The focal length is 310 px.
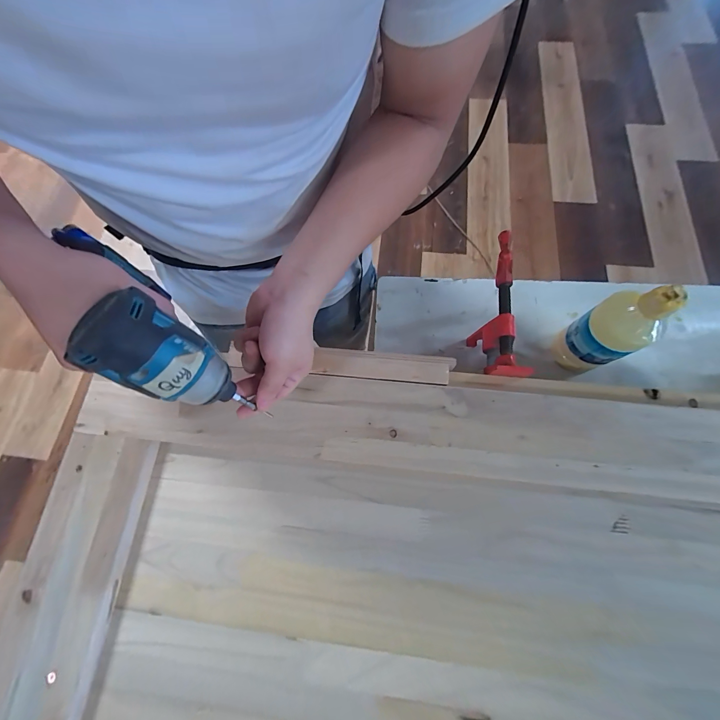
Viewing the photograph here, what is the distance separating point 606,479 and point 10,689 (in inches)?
24.71

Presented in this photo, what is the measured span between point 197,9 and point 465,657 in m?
0.513

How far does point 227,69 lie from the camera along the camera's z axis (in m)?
0.168

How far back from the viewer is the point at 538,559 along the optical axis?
0.321m

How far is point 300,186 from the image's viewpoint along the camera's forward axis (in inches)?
11.38

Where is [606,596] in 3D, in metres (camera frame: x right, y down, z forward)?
(0.242, 0.232, 0.308)

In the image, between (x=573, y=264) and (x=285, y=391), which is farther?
(x=573, y=264)

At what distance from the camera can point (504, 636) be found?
30.5 cm

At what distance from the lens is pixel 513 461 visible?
0.340 metres

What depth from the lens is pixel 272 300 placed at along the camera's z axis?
287 millimetres

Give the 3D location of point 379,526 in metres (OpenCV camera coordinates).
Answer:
(0.021, 0.182, 0.342)

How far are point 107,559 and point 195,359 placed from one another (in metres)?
0.280

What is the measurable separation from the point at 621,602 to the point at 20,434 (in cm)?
182.5

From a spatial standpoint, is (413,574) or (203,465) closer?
(413,574)

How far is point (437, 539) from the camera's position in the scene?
33.5 cm

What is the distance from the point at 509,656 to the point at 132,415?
1.565ft

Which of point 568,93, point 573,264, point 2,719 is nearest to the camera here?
point 2,719

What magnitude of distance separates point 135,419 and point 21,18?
34.9 cm

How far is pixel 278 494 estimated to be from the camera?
35.9cm

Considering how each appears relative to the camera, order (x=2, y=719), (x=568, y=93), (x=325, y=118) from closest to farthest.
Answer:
(x=325, y=118), (x=2, y=719), (x=568, y=93)

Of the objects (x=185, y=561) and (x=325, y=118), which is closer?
(x=325, y=118)

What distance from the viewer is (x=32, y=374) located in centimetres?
129.4

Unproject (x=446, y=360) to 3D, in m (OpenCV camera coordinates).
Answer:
(0.103, 0.001, 0.377)
